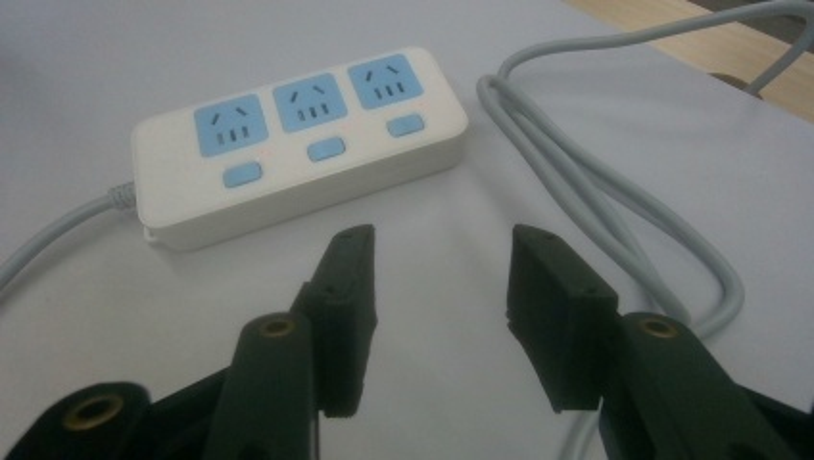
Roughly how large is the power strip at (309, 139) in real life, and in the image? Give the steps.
Real span: about 16.4 cm
Opposite edges: (136, 195), (452, 94)
Span in the image = sqrt((452 - 136)^2 + (195 - 94)^2) = 332 px
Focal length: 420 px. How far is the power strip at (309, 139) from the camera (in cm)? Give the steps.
Distance from the camera = focal length * real span / span in the image = 420 * 16.4 / 332 = 20.7 cm
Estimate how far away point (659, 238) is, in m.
0.215
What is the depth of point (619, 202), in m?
0.224
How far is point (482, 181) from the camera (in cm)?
23.1
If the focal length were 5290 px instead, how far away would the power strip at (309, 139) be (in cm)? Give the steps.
Distance from the camera = focal length * real span / span in the image = 5290 * 16.4 / 332 = 261.3 cm
